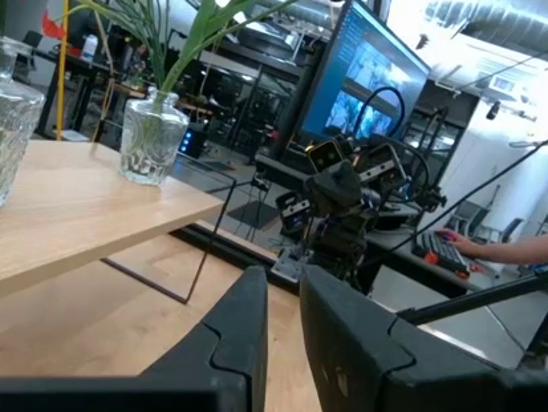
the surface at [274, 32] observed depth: 4.72 m
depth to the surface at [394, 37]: 1.50 m
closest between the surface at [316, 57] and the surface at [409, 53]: the surface at [316, 57]
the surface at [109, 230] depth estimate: 0.30 m
